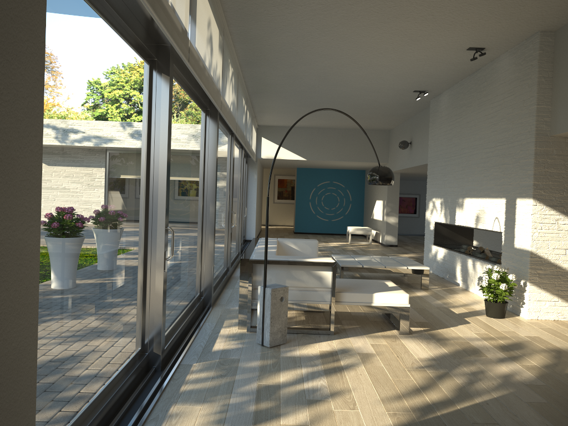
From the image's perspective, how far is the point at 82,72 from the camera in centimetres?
221

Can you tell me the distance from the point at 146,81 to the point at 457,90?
18.6ft

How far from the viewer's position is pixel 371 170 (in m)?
5.04

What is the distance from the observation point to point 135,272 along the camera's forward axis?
3143 millimetres

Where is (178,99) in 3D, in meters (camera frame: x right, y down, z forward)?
(-0.82, -0.83, 3.82)

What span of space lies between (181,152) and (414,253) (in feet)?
28.3

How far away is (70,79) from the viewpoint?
2083mm

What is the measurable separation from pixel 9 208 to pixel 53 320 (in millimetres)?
929

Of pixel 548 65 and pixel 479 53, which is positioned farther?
pixel 479 53

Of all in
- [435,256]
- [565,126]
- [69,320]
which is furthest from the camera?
[435,256]

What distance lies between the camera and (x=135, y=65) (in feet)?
9.76

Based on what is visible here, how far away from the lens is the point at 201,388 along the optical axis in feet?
10.1

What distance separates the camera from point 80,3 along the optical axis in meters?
2.16

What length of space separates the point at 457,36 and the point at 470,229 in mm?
3966

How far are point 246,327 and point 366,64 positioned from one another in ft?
13.2

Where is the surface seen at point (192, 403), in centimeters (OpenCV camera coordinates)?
(-53, 113, 283)

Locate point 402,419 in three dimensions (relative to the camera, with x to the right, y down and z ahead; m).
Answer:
(0.66, 1.18, 2.72)

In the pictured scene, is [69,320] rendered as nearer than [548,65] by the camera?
Yes

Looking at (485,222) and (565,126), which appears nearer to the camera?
(565,126)

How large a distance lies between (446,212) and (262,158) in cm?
621

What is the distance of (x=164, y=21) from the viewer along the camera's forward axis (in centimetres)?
265

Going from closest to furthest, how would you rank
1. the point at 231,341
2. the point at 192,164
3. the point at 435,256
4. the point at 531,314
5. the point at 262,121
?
1. the point at 231,341
2. the point at 192,164
3. the point at 531,314
4. the point at 435,256
5. the point at 262,121

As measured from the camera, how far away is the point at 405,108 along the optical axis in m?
9.76
